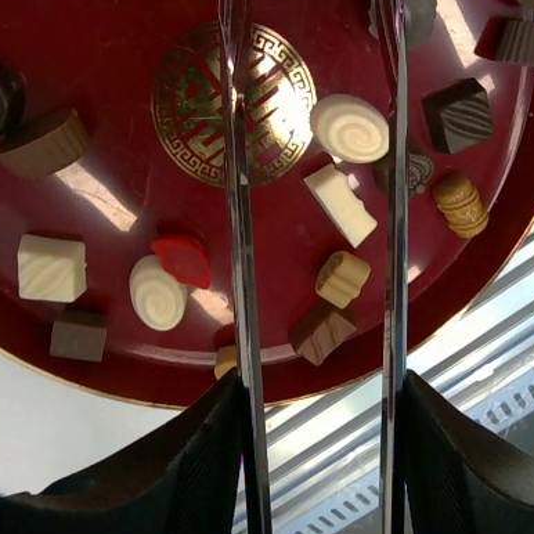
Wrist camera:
**Confirm or deny: the tan chocolate seen at (x=327, y=327) is wider than 0.01 m. Answer yes or no.**
Yes.

**The gold ornamental emblem — depth, in m? Round it. Number only.**
0.23

**Given the red plate and the tan chocolate seen at (x=327, y=327), return the one farther from the camera.**
tan chocolate

